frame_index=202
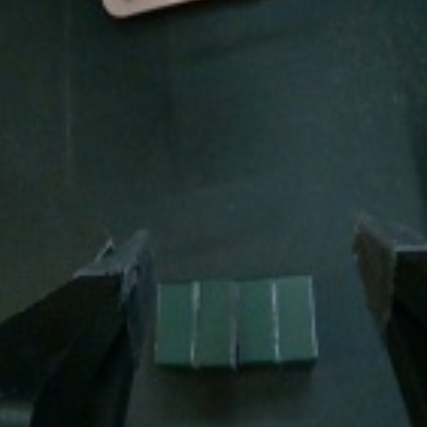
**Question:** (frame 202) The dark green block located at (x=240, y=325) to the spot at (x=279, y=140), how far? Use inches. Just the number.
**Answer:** 4.3

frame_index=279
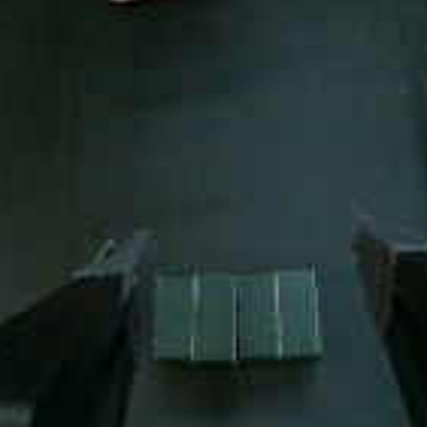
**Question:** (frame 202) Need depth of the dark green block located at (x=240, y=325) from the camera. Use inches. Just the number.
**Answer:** 10.2

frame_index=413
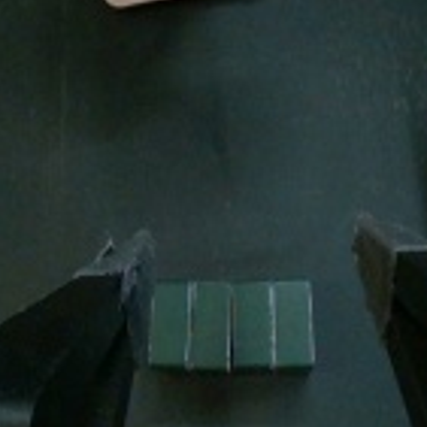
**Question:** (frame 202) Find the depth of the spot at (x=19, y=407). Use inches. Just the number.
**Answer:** 2.9

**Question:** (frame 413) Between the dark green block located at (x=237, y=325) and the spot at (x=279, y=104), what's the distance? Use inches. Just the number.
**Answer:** 5.0

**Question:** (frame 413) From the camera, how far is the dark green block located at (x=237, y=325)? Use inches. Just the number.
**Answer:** 10.0

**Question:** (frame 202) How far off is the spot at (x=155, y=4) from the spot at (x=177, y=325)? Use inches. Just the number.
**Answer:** 7.5

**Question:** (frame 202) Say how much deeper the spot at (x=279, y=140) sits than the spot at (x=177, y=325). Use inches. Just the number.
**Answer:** 2.4

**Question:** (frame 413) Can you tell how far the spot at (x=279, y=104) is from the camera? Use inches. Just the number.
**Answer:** 12.8

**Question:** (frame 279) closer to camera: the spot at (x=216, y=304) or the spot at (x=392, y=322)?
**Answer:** spot at (x=392, y=322)

